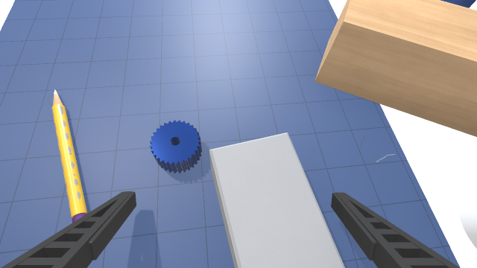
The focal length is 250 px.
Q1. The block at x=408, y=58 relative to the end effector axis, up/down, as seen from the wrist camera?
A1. up 76 mm

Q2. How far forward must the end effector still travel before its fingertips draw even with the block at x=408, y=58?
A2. approx. 37 mm

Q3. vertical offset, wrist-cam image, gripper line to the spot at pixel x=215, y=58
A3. up 79 mm

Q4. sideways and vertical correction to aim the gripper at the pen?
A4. left 98 mm, then up 16 mm

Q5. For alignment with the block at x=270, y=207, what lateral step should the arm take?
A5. right 17 mm

